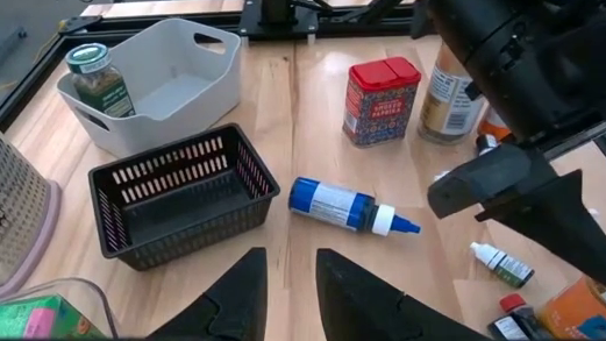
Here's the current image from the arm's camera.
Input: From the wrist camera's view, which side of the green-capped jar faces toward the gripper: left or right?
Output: right
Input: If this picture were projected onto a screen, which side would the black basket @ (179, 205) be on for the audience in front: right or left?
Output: left
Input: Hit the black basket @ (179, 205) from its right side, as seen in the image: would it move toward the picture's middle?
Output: no
